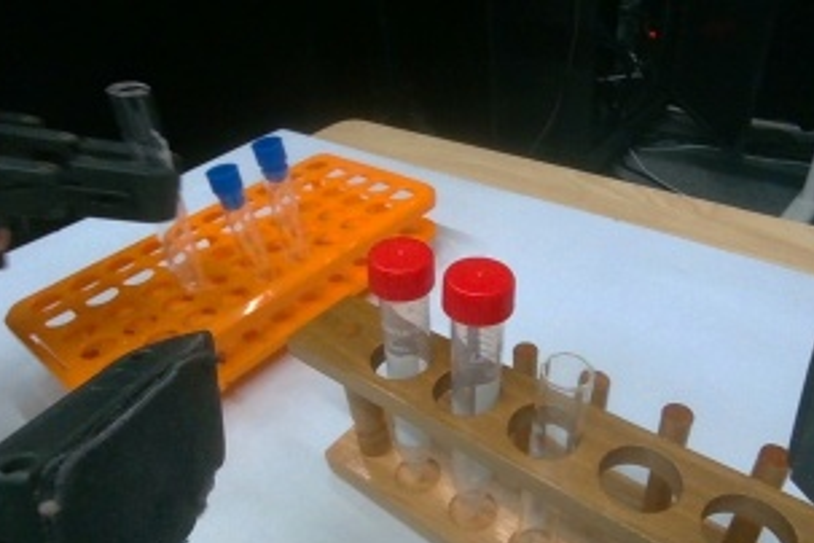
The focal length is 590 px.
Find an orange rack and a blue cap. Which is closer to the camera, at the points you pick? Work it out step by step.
Orange rack: pixel (119, 305), depth ≈ 32.1 cm
Blue cap: pixel (227, 181), depth ≈ 28.8 cm
Depths: 28.8 < 32.1
Closer to the camera: blue cap
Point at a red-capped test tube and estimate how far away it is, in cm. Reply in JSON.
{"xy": [479, 283], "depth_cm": 16.3}
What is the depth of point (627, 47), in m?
1.813
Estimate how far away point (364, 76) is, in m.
1.626
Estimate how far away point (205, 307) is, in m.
0.311
